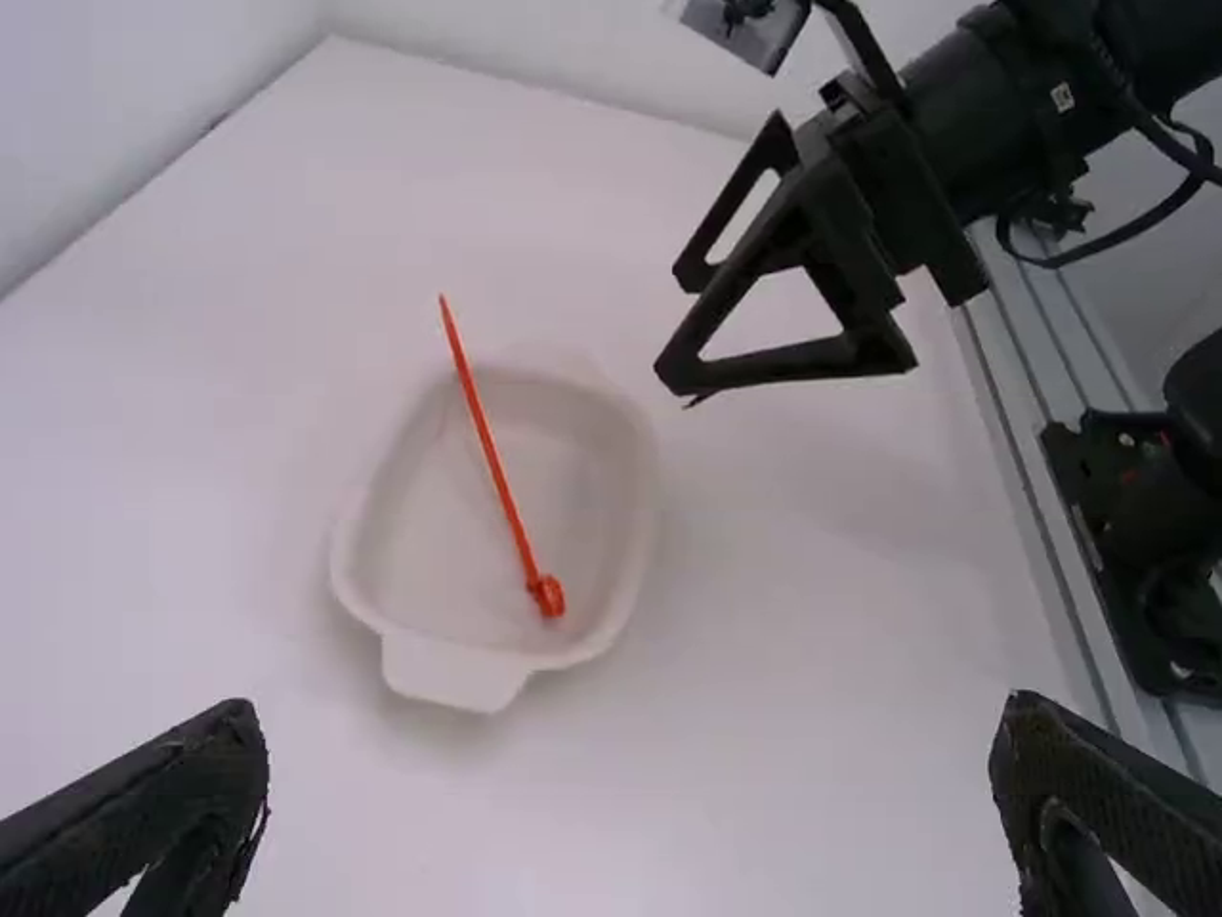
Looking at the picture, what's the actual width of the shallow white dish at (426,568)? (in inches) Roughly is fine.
I'd say 6in.
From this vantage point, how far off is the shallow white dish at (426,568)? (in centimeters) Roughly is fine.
It's roughly 38cm from the lens.
